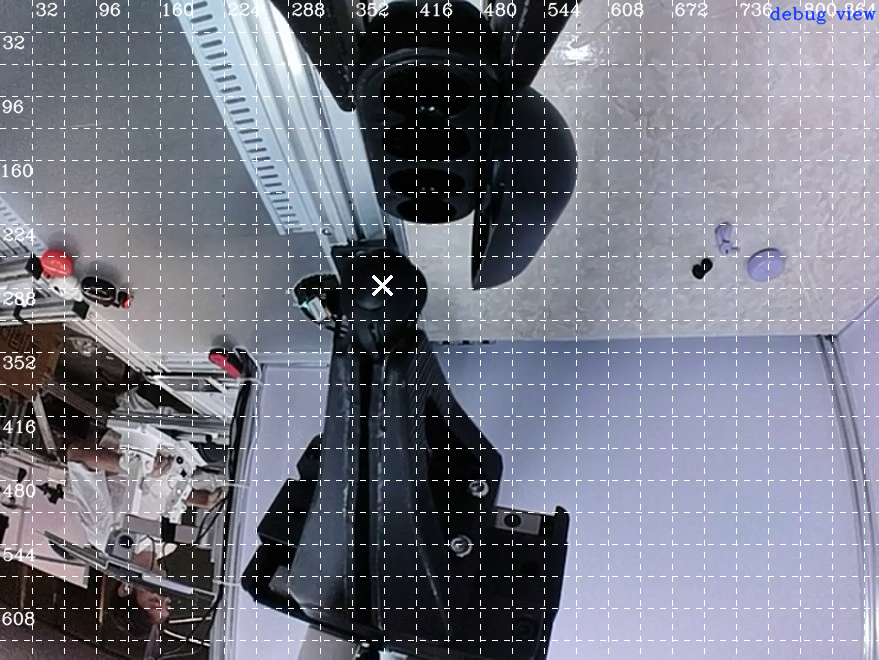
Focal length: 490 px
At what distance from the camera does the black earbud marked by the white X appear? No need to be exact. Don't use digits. ninety-three millimetres
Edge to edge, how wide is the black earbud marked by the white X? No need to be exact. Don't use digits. seventeen millimetres
